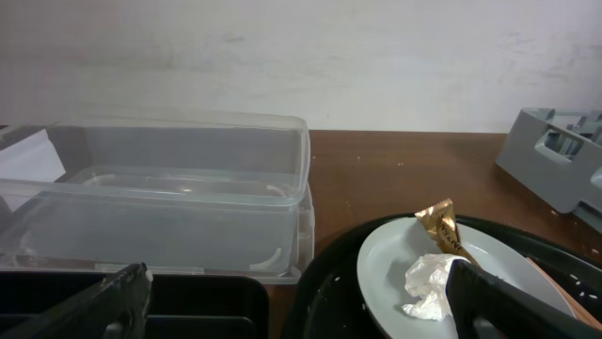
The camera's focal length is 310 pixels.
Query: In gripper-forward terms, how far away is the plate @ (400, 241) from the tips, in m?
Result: 0.204
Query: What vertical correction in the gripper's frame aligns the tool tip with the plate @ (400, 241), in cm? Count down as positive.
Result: +15.2
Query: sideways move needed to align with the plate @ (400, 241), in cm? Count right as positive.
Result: +11.2
